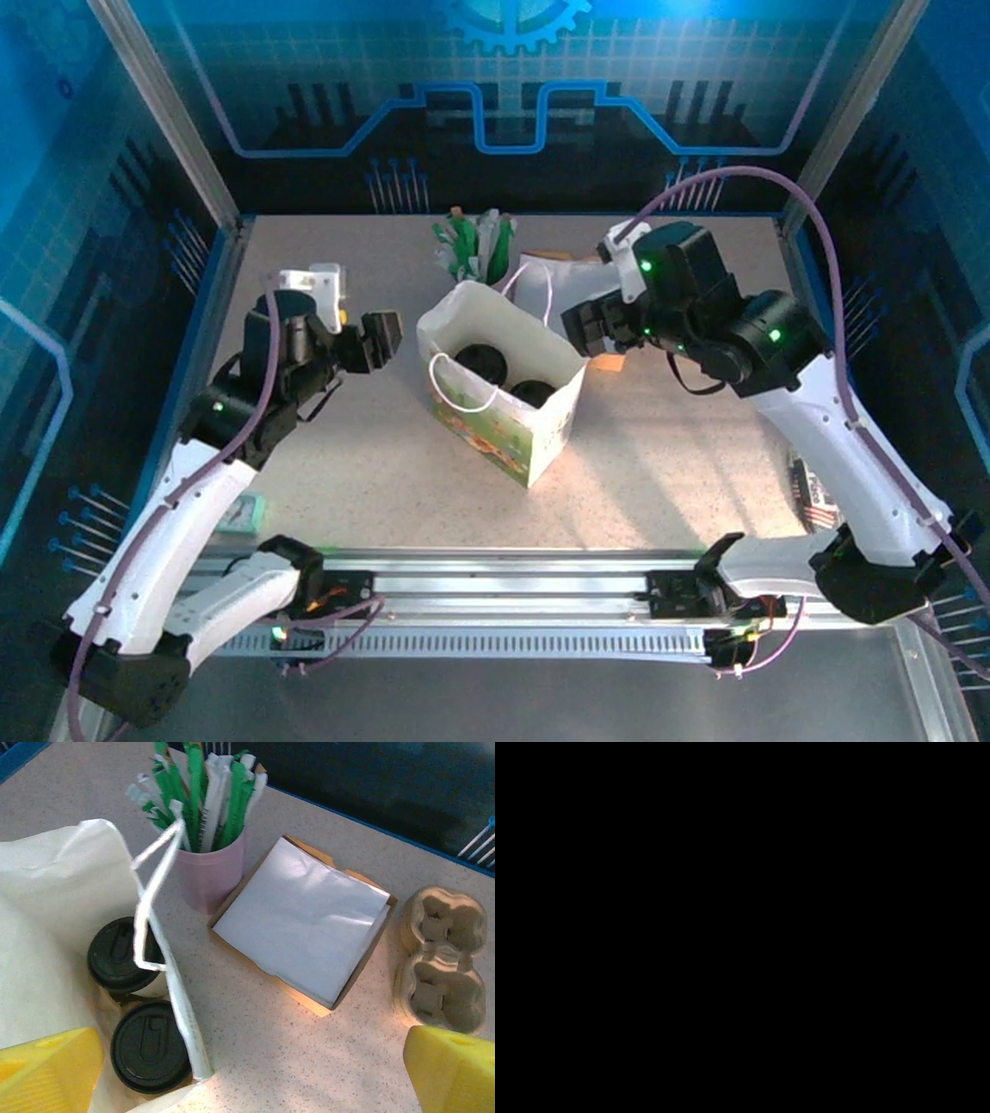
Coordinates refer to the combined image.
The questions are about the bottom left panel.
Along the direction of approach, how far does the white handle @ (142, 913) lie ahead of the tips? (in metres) 0.055 metres.
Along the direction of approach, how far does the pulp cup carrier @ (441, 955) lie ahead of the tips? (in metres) 0.284 metres.
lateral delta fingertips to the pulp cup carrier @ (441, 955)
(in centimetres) 25.9 centimetres right.
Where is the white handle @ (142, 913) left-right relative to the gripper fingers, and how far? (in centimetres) 4.9 centimetres left.
